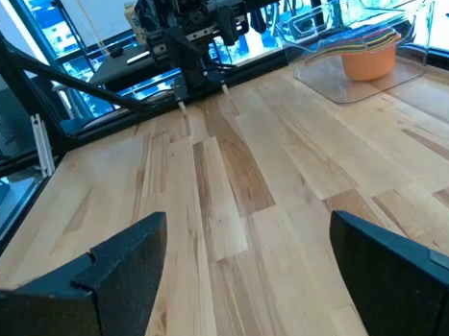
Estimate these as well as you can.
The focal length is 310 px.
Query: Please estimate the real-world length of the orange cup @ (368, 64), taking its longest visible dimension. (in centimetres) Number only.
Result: 7.8
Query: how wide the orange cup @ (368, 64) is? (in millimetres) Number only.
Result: 44
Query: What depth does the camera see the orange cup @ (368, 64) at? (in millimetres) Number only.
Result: 478
